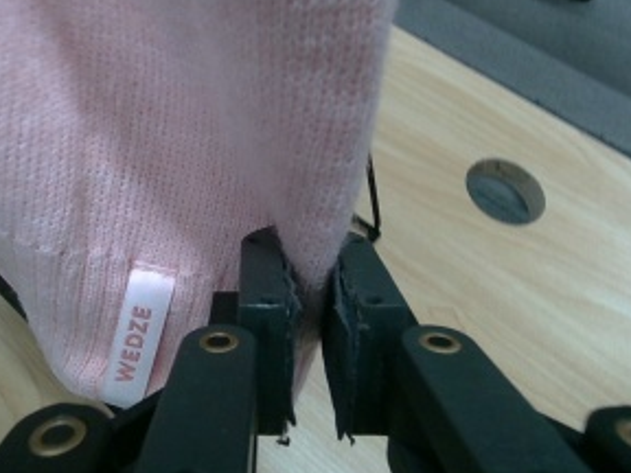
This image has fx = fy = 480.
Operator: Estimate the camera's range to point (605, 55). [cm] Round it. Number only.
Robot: 141
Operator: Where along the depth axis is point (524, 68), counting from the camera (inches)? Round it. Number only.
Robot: 52
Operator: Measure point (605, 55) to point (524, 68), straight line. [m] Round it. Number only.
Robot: 0.27
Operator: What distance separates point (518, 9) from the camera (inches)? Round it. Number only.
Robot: 57
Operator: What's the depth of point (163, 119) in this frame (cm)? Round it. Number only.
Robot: 10
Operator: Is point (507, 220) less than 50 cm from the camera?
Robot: yep
